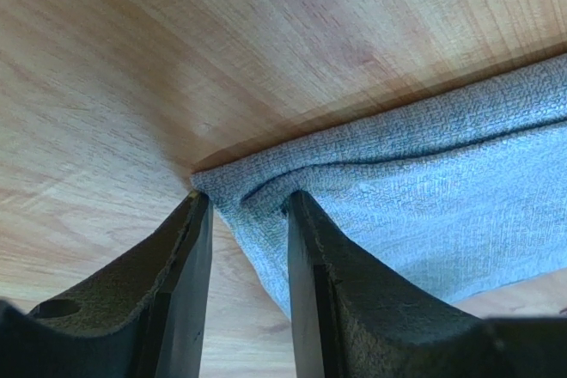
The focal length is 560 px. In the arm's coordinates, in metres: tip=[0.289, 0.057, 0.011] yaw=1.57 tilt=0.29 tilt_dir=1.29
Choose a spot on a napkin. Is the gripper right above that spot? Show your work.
Napkin: pixel (522, 164)
Where the gripper would land: (249, 200)
Gap right in the image ≈ 0.085 m
Gap up in the image ≈ -0.011 m, ignoring height (the point only appears above the landing spot because of the viewpoint)
Image right, in the arm's axes = (cos(yaw), sin(yaw)) = (cos(1.57), sin(1.57)) = (0.001, 1.000)
Image up, in the arm's axes = (-sin(yaw), cos(yaw)) = (-1.000, 0.001)
Move = gap right · image right + gap up · image up = 0.085 · (0.001, 1.000) + (-0.011) · (-1.000, 0.001) = (0.011, 0.085) m
Target = tip + move = (0.289, 0.057) + (0.011, 0.085) = (0.300, 0.142) m
Distance to move = √(0.011² + 0.085²) = 0.086 m
Lined up (within 0.02 m)? 0.086 ≥ 0.02, so no
